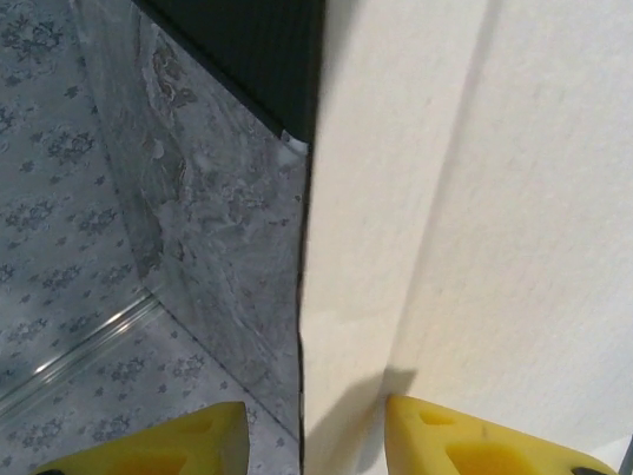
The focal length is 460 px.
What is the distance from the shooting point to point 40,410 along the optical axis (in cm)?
61.9

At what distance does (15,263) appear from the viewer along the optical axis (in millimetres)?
512

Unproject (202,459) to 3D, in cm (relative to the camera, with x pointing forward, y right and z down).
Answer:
(6.7, -1.7, 3.3)

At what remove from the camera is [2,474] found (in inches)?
22.27

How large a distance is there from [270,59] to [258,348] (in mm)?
401

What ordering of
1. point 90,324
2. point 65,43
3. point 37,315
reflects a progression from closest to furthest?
1. point 65,43
2. point 37,315
3. point 90,324

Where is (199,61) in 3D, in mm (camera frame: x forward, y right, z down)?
(190, -48, -72)

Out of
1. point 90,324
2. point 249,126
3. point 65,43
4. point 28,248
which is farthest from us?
point 90,324

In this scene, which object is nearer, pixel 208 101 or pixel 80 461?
pixel 80 461

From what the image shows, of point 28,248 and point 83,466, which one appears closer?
point 83,466

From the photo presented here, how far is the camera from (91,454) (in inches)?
2.73

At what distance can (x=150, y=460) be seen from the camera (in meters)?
0.071

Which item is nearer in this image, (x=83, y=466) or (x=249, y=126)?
(x=83, y=466)

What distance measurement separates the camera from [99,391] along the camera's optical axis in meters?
0.645

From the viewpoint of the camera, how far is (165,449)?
0.232 feet

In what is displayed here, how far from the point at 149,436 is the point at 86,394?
0.668 meters

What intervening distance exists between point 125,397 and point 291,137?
599 millimetres

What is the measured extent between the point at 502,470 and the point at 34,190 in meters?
0.527

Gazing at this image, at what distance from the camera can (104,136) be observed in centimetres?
49.0

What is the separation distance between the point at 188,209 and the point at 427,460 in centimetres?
40.6

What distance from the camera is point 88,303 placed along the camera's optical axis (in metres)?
0.647

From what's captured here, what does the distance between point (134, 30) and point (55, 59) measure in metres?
0.133

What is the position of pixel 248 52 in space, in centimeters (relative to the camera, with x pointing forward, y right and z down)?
(16.9, -2.5, -6.8)
